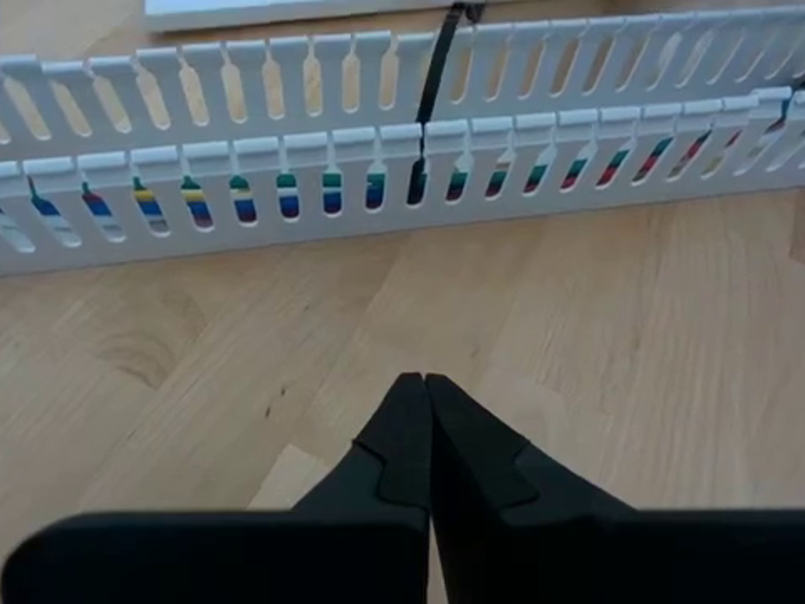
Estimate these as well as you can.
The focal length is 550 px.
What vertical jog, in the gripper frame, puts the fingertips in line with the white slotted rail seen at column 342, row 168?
0.038 m up

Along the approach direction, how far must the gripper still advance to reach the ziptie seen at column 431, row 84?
~0.111 m

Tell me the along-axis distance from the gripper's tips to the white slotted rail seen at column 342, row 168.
~0.079 m

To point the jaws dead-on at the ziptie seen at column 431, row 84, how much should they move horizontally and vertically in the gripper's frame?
0.007 m right / 0.064 m up

